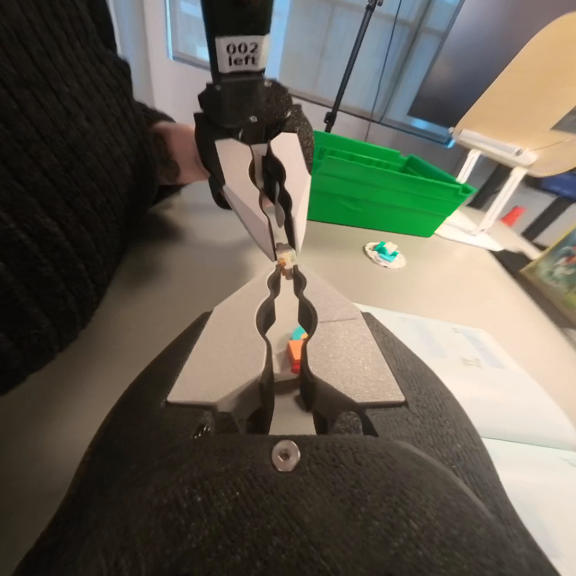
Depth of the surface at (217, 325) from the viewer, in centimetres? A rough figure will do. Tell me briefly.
Roughly 9 cm from the viewpoint.

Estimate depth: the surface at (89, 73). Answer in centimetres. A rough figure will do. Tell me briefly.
That's 16 cm.

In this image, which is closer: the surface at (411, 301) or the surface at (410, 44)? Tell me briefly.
the surface at (411, 301)

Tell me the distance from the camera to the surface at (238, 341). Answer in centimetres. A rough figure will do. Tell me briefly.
Roughly 8 cm from the viewpoint.

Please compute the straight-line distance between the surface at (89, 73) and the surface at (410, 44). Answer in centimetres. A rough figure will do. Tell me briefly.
About 304 cm.

